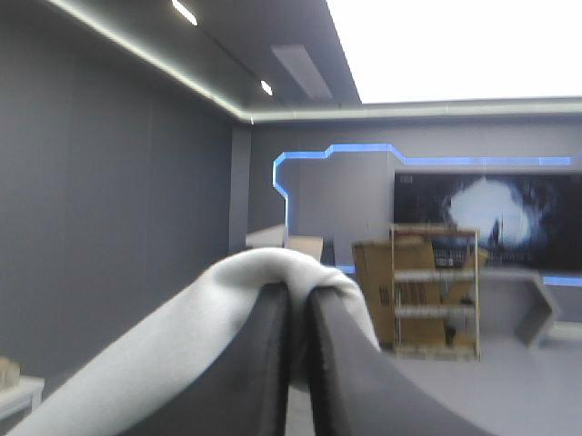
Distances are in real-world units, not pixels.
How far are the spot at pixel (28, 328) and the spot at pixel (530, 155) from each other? About 472 centimeters
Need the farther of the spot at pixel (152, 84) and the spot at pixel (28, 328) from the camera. The spot at pixel (152, 84)
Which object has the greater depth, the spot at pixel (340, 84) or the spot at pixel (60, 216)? The spot at pixel (340, 84)
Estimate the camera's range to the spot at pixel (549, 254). About 447 centimeters
